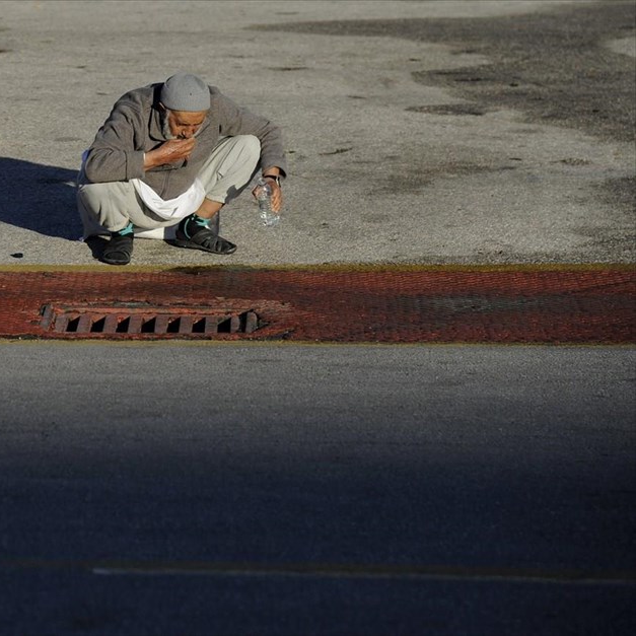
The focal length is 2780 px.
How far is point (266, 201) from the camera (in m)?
18.281
